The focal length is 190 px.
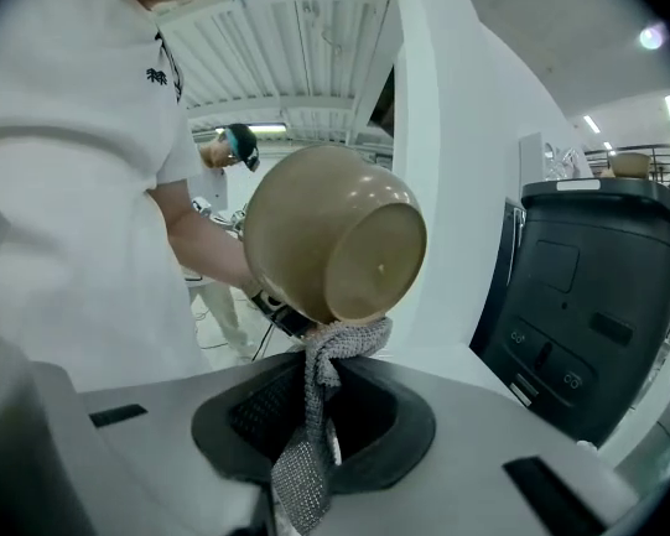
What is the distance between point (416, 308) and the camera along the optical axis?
0.50 meters

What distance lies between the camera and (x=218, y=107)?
2036mm

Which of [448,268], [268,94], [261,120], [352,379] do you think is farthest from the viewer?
[261,120]

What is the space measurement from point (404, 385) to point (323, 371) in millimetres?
39

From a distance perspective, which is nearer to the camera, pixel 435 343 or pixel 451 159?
pixel 451 159

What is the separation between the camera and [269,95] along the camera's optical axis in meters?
2.03

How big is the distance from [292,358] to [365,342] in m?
0.04

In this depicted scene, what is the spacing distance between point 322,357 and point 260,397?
0.116 ft

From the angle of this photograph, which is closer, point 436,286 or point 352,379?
point 352,379

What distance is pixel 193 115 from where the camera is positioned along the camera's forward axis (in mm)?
2035

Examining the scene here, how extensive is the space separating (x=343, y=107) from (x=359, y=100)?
328 mm

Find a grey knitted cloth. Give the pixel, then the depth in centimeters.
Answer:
(343, 343), 9.5 centimeters

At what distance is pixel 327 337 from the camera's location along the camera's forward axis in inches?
3.73

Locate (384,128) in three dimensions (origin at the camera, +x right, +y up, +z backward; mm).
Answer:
(786, 2111, -2435)

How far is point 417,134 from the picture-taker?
0.49 meters

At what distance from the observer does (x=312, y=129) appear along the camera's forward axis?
2868 mm

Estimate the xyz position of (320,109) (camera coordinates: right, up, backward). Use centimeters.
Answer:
(-17.5, 227.4, -221.1)

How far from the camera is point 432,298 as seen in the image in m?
0.49

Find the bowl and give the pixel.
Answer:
[333, 233]
